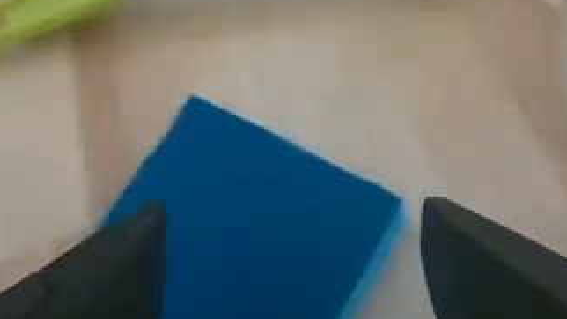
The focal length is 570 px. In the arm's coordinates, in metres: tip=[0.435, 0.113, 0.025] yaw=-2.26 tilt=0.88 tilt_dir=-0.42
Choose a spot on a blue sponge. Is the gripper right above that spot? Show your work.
Blue sponge: at (282, 226)
Where the gripper would land: (322, 249)
Gap right in the image ~ -0.009 m
Gap up in the image ~ 0.007 m
Image right, in the arm's axes = (cos(yaw), sin(yaw)) = (cos(-2.26), sin(-2.26)) = (-0.636, -0.772)
Image up, in the arm's axes = (-sin(yaw), cos(yaw)) = (0.772, -0.636)
Move = gap right * image right + gap up * image up = -0.009 * (-0.636, -0.772) + 0.007 * (0.772, -0.636) = (0.011, 0.002) m
New position = tip + move = (0.435, 0.113) + (0.011, 0.002) = (0.446, 0.115) m
Length of the move = sqrt(0.011**2 + 0.002**2) = 0.011 m
Lined up (within 0.02 m)? 0.011 < 0.02, so yes
